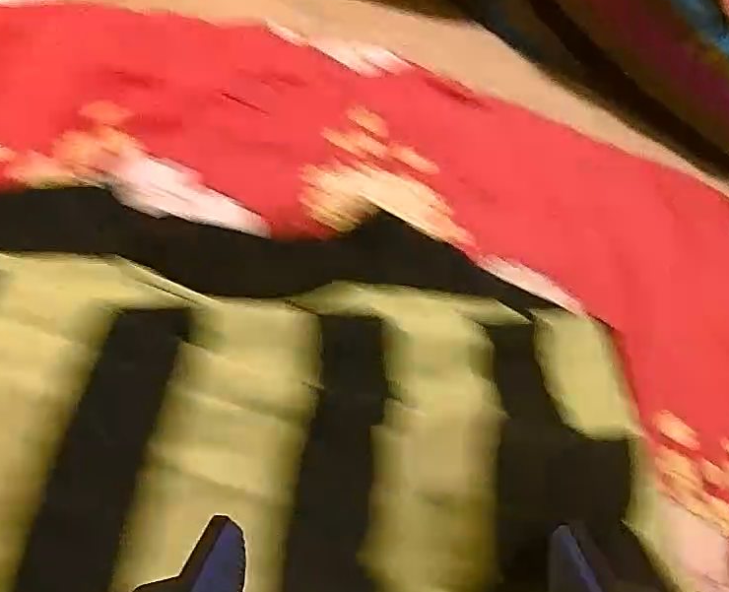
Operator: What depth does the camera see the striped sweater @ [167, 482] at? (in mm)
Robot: 182 mm
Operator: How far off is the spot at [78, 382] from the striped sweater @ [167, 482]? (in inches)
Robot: 1.8 in
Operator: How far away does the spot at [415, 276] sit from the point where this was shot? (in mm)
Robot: 303 mm
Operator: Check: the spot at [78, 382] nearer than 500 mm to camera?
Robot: yes
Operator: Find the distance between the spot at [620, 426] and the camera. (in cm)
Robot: 27.9 cm
